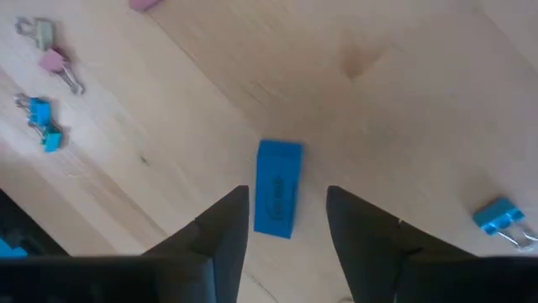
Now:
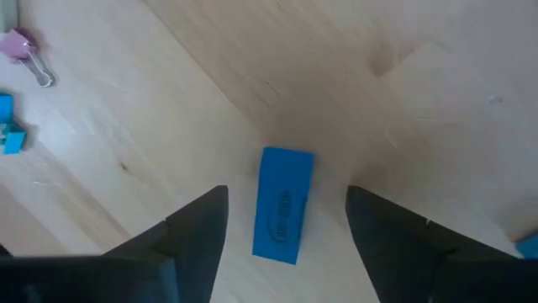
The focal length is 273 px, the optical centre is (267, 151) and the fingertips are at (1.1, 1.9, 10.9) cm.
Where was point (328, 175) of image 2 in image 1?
[314, 161]
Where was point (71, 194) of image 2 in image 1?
[100, 185]
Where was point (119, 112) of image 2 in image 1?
[138, 114]
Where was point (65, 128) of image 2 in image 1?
[94, 128]
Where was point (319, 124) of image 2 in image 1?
[306, 119]
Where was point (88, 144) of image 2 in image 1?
[113, 141]
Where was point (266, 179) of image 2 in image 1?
[263, 168]
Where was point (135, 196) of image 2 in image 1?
[154, 185]
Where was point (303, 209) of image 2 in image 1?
[294, 193]
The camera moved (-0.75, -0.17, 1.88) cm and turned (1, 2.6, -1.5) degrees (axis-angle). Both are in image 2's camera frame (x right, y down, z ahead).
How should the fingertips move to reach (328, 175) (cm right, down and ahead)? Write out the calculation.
Same point in image 1: (314, 161)
Lens distortion: small
Corrected for the turn = (314, 161) rotated by (-1, -2.6, 1.5) degrees = (301, 167)
Shift in x = 301 − 328 = -27 px
Pixels from centre = 301 − 267 = 34 px
Depth = (focal length × move right − pixels from centre × move ahead) / shift = (273 × (-0.75) − 34 × 1.88) / (-27) = (-204.75 − 63.92) / (-27) = -268.67 / (-27) = 10.0 cm
Right of the camera = (x − centre x) × depth / focal length = (328 − 267) × 10.0 / 273 = 2.2 cm
Down from the camera = (y − centre y) × depth / focal length = (175 − 151) × 10.0 / 273 = 0.9 cm
Offset = (right, down, depth) − fingertips = (2.2, 0.9, 10.0) − (1.1, 1.9, 10.9) = (1.1, -1.0, -0.9) cm
If I closed now, would that point be between the fingertips? maybe
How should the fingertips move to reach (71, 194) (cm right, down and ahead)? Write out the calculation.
Same point in image 1: (100, 185)
Lens distortion: small
Corrected for the turn = (100, 185) rotated by (-1, -2.6, 1.5) degrees = (81, 186)
Shift in x = 81 − 71 = 10 px
Pixels from centre = 81 − 267 = -186 px
Depth = (focal length × move right − pixels from centre × move ahead) / shift = (273 × (-0.75) − (-186) × 1.88) / 10 = (-204.75 − (-349.68)) / 10 = 144.93 / 10 = 14.5 cm
Right of the camera = (x − centre x) × depth / focal length = (71 − 267) × 14.5 / 273 = -10.4 cm
Down from the camera = (y − centre y) × depth / focal length = (194 − 151) × 14.5 / 273 = 2.3 cm
Offset = (right, down, depth) − fingertips = (-10.4, 2.3, 14.5) − (1.1, 1.9, 10.9) = (-11.5, 0.4, 3.6) cm
If I closed now, would that point be between the fingertips? no
